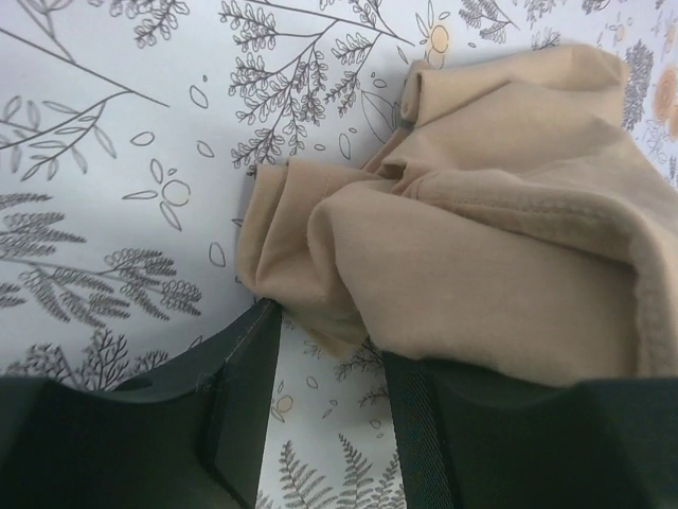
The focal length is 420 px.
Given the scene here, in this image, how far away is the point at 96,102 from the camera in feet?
0.358

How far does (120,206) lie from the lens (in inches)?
4.65

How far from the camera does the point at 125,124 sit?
0.374 ft

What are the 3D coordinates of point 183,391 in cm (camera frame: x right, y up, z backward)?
(-2.4, -2.2, -6.8)

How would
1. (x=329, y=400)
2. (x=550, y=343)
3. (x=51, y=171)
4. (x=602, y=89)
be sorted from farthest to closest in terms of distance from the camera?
(x=602, y=89), (x=329, y=400), (x=51, y=171), (x=550, y=343)

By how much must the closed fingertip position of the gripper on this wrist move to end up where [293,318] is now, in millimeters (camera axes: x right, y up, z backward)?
(-12, -5, -8)

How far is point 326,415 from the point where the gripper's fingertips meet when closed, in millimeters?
62

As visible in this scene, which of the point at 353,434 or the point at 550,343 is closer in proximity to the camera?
the point at 550,343

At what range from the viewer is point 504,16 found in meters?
0.192

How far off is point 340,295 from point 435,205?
0.040 meters

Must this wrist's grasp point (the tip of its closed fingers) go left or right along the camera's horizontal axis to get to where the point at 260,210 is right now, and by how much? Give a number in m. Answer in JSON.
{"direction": "left", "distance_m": 0.022}

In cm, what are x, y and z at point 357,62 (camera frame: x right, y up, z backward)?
(1.0, 7.2, -15.2)

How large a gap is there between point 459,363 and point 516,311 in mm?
17

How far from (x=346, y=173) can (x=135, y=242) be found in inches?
2.92

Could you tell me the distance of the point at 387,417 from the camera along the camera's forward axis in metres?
0.208

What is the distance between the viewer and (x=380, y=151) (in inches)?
6.48

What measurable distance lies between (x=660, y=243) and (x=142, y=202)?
12.7cm

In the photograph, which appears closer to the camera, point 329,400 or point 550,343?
point 550,343

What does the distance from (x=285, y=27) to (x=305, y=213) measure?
2.38 inches

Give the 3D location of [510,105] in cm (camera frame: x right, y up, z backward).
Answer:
(6.8, 5.8, -15.7)

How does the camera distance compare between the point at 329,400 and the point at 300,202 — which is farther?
the point at 329,400

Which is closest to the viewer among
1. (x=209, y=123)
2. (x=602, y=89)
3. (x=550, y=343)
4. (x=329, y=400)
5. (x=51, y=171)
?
(x=550, y=343)

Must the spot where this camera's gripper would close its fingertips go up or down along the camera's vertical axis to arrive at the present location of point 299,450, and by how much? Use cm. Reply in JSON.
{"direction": "down", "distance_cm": 6.5}

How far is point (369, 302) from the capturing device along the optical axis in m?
0.106

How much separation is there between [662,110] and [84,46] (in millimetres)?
387

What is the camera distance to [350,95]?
0.153 metres

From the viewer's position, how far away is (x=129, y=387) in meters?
0.073
